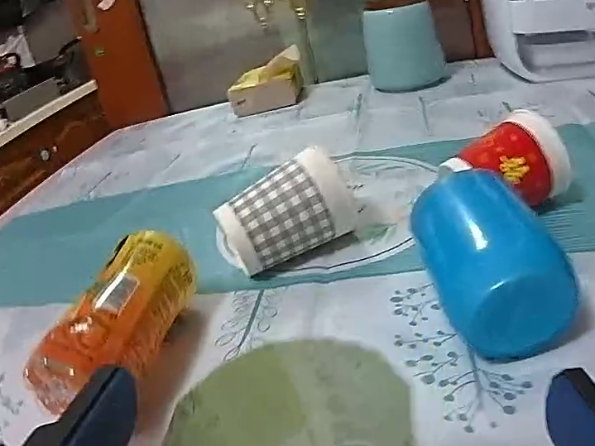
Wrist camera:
(1) Measuring sideways from the blue cup at [506, 284], which edge of the frame, right or left, could a ruler reach in the shortest distance?
(a) left
(b) right
Solution: b
(2) When a scanner sweeps this picture from top to bottom, does it reach the blue cup at [506, 284] later than the red cup at [525, 149]?
(a) yes
(b) no
Solution: a
